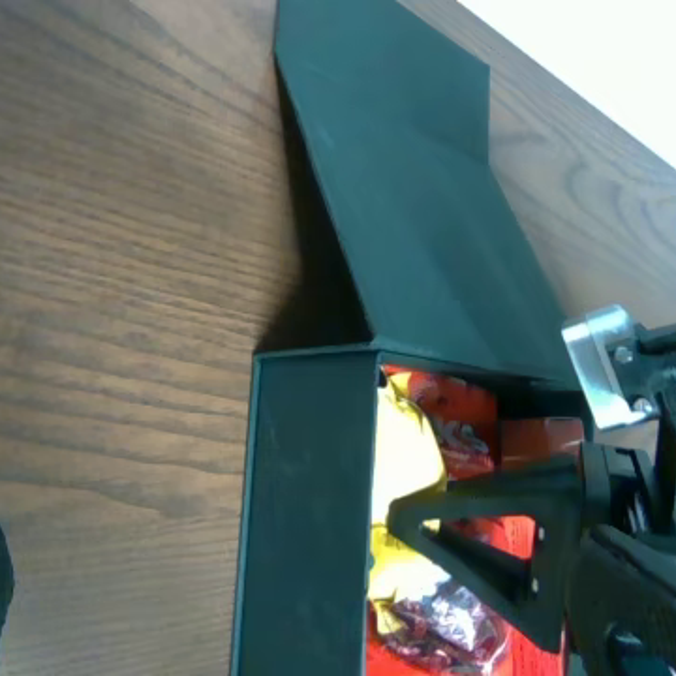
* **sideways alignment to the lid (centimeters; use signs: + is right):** +6
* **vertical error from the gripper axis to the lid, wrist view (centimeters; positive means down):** -5
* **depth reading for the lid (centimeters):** 38
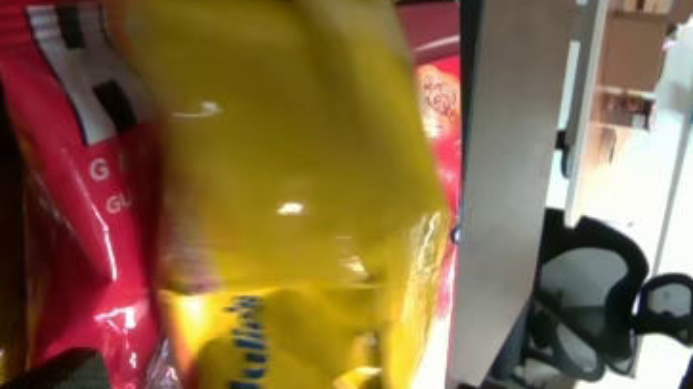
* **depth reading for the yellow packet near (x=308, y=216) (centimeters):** 11
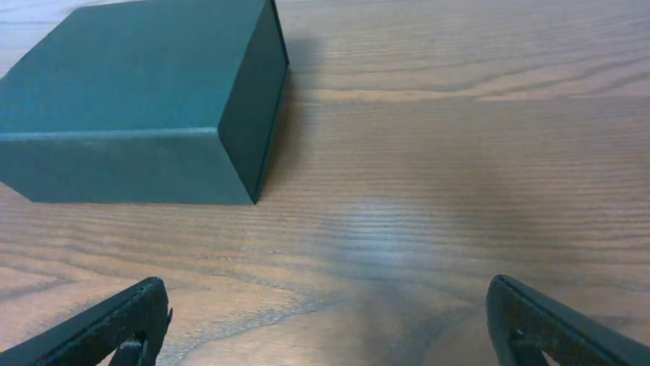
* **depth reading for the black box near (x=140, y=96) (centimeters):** 22
